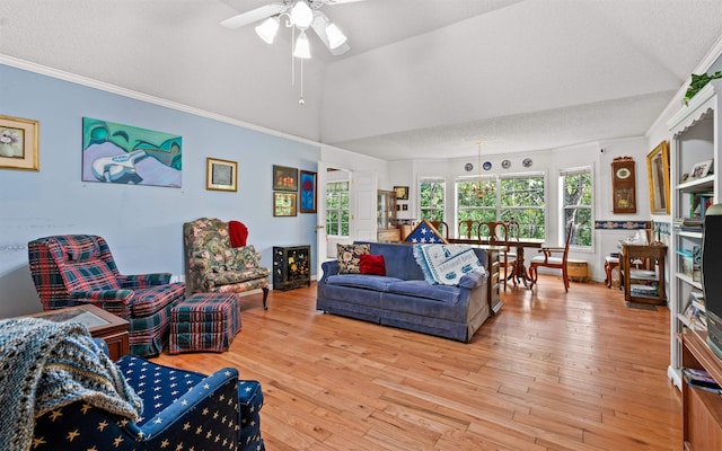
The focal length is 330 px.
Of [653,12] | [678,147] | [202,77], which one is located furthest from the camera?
[202,77]

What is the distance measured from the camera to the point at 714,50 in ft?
8.93

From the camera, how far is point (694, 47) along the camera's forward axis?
9.45ft

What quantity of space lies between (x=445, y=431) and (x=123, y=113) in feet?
14.4

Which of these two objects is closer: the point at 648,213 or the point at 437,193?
the point at 648,213

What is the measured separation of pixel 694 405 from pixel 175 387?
2324 millimetres

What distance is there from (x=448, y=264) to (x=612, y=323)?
1955 millimetres

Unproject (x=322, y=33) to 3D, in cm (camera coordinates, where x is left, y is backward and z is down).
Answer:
(35, -297, -175)

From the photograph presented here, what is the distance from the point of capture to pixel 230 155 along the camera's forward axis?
4.77 metres

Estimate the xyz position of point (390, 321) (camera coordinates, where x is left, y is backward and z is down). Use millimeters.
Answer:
(-320, -3482, 1032)

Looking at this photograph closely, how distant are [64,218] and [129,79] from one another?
1.63 m

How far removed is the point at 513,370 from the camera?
251cm

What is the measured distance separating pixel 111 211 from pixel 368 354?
3.19m

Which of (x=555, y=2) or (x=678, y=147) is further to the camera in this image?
(x=555, y=2)

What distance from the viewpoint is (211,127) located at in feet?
14.9

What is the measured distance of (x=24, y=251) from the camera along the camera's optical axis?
3.06 metres

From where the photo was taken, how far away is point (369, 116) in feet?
17.5

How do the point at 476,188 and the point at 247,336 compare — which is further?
the point at 476,188

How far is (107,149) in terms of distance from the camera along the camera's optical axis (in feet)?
11.7

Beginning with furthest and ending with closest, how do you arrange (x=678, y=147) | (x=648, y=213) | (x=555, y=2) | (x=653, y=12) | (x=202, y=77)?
(x=648, y=213)
(x=202, y=77)
(x=555, y=2)
(x=653, y=12)
(x=678, y=147)

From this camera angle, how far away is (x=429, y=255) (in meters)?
3.69

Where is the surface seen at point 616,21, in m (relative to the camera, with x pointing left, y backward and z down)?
(-2.46, -3.13, -1.96)

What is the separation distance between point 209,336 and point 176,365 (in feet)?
1.04
